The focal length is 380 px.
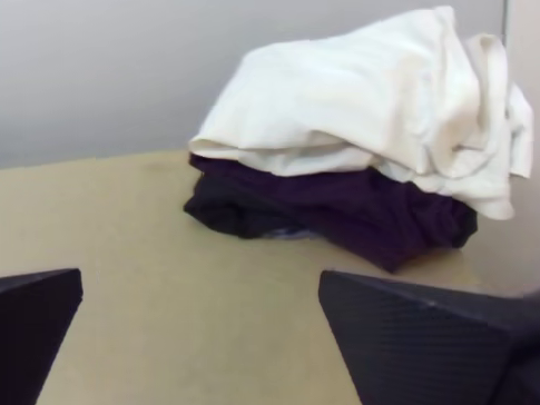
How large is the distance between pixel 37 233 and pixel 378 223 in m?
0.347

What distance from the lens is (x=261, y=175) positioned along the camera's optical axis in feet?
1.147

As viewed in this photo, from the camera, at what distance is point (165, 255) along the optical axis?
0.345m

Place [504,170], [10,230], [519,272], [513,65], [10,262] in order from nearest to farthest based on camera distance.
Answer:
[504,170]
[10,262]
[10,230]
[513,65]
[519,272]

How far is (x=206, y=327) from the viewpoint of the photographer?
28.5 cm

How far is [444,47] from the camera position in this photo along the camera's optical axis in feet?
0.886

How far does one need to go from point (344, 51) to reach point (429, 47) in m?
0.079

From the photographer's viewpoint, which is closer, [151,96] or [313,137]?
[313,137]

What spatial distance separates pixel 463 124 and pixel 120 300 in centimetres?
31.4

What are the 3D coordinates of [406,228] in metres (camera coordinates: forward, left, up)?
(0.303, -0.114, -0.022)

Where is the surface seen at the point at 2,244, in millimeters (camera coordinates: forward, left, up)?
(345, 290, -51)

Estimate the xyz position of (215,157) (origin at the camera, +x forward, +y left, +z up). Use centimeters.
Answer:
(35.5, 5.1, 4.2)

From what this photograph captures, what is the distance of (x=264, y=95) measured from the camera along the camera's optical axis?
331 millimetres

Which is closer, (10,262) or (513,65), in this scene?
(10,262)

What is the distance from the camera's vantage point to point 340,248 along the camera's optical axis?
35.4cm

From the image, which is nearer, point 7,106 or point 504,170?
point 504,170

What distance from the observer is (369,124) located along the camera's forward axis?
0.951 feet

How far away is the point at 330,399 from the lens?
23.7cm

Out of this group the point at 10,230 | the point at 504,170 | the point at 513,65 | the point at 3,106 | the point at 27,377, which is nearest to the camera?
the point at 27,377

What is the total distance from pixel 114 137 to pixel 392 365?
0.617m

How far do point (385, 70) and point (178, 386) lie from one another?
290mm

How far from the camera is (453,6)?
0.530 metres

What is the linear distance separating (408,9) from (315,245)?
426mm
